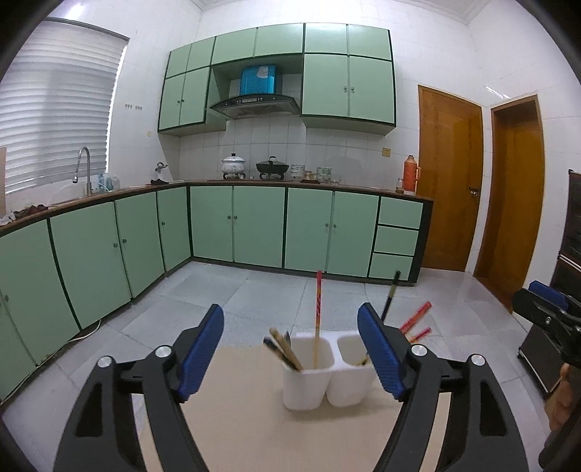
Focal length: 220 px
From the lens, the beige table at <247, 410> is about 0.28m away.
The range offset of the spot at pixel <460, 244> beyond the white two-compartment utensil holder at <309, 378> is 1.73m.
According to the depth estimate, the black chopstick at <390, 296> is 0.29m from the camera.
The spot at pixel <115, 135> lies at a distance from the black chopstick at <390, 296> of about 2.22m.
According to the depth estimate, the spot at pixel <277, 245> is 1.85m from the camera.
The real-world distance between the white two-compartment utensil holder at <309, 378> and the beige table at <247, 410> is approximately 0.14m.
